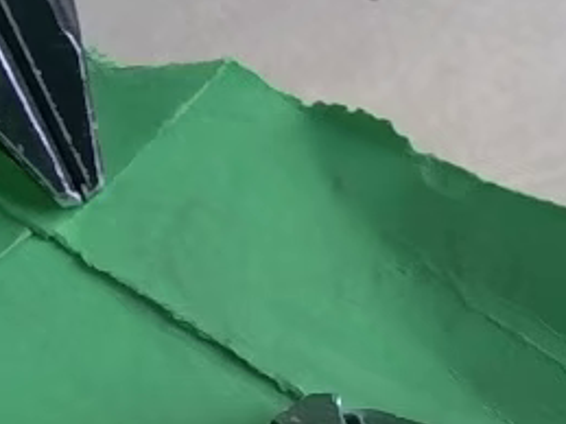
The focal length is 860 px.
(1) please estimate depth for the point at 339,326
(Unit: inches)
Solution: 4.5
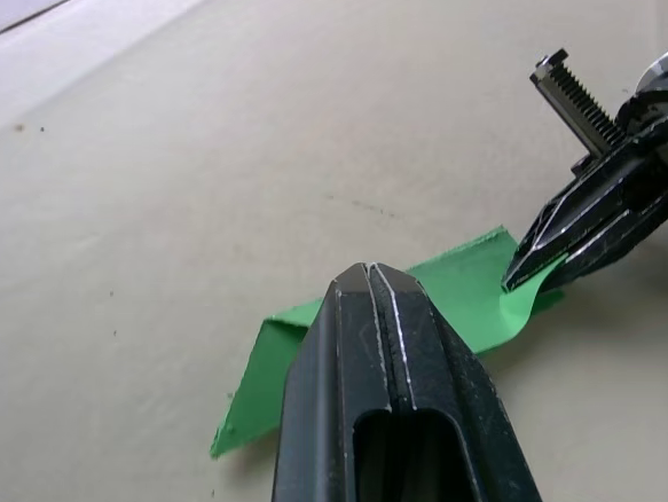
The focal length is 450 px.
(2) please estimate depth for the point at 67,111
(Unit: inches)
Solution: 7.4
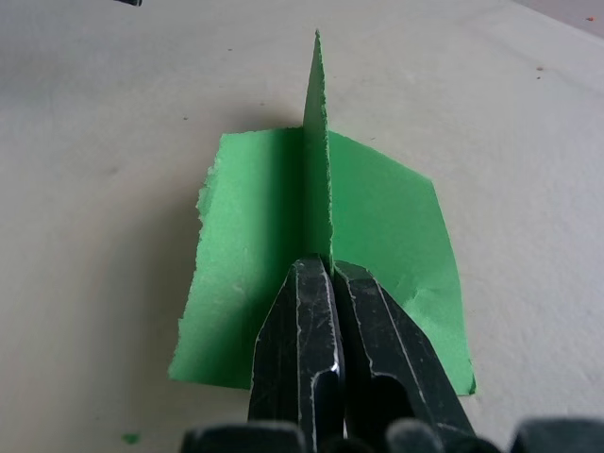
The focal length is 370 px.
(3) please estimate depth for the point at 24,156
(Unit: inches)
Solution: 6.2
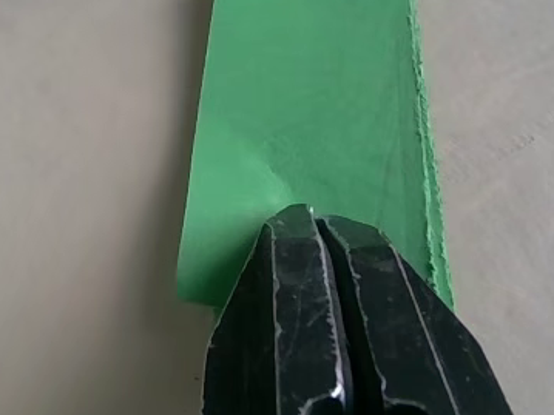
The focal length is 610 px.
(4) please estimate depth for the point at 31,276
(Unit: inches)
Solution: 4.3
